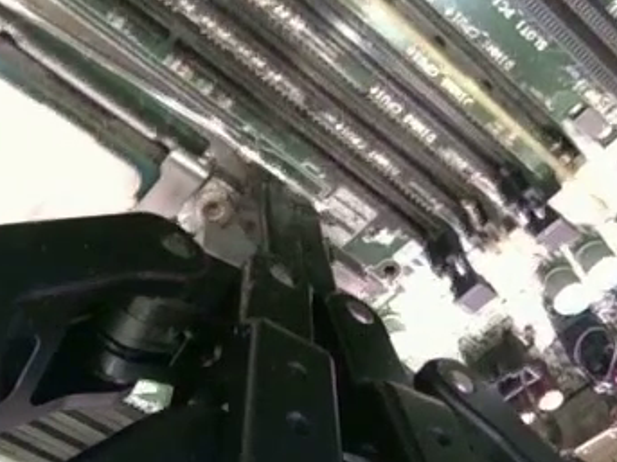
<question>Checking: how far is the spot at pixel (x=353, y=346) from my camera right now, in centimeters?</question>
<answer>Approximately 11.4 cm</answer>
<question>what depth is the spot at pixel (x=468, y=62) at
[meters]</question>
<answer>Approximately 0.145 m</answer>
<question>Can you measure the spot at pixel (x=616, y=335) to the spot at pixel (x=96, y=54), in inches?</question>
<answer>Approximately 5.5 in</answer>
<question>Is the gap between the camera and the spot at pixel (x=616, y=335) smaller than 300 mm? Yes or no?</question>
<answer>Yes</answer>
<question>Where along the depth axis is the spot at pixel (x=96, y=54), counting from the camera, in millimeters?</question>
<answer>Approximately 137 mm</answer>
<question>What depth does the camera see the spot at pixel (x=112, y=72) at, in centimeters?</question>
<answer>Approximately 13.9 cm</answer>
